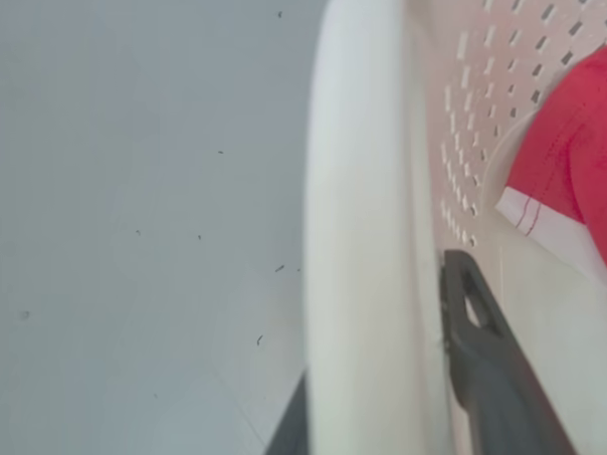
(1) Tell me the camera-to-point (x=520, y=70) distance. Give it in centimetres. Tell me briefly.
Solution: Point (x=520, y=70) lies at roughly 13.8 centimetres from the camera.
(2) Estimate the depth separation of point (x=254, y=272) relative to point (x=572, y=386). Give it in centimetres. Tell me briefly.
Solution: The front-to-back separation from point (x=572, y=386) back to point (x=254, y=272) is 4.7 centimetres.
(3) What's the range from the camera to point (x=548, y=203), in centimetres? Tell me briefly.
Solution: From where the picture was taken, point (x=548, y=203) is about 17.5 centimetres away.
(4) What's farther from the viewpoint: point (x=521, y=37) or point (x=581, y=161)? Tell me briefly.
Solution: Measured from the camera, the farther of point (x=521, y=37) and point (x=581, y=161) is point (x=581, y=161).
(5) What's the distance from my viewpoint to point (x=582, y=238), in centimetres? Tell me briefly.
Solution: In camera coordinates, point (x=582, y=238) has a depth of 17.2 centimetres.
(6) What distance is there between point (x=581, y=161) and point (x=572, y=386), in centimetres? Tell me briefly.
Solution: The estimated distance from point (x=572, y=386) to point (x=581, y=161) is 8.6 centimetres.
